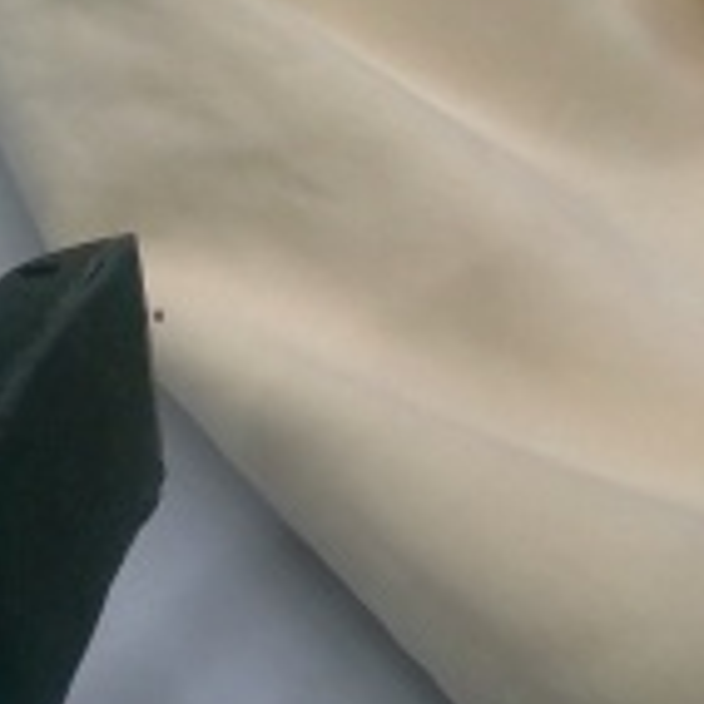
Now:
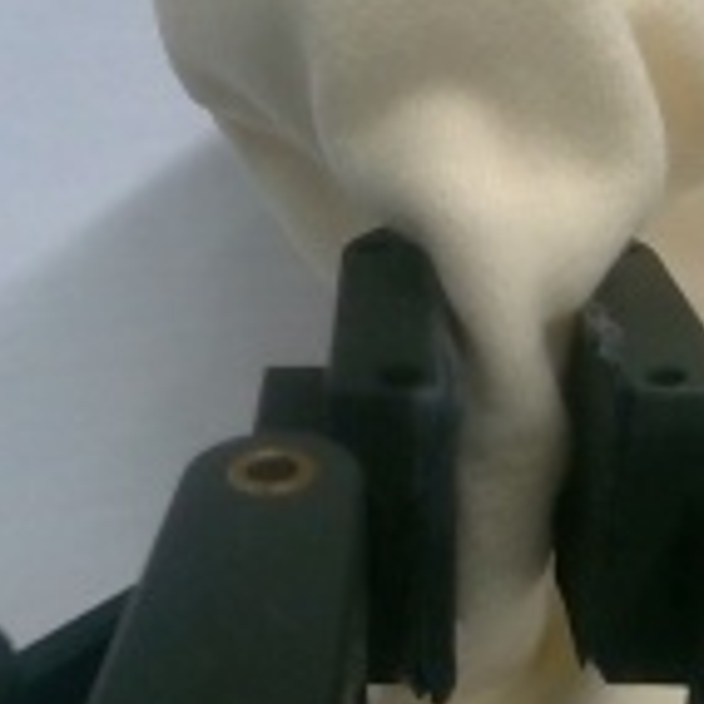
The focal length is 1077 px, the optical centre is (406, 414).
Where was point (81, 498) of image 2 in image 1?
out of view
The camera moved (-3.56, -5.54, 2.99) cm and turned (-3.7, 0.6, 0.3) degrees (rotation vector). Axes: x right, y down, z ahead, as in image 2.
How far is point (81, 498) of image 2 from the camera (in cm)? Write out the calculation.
Same point in image 1: out of view, so can't triangulate
Depth by eye ≈ 13.8 cm
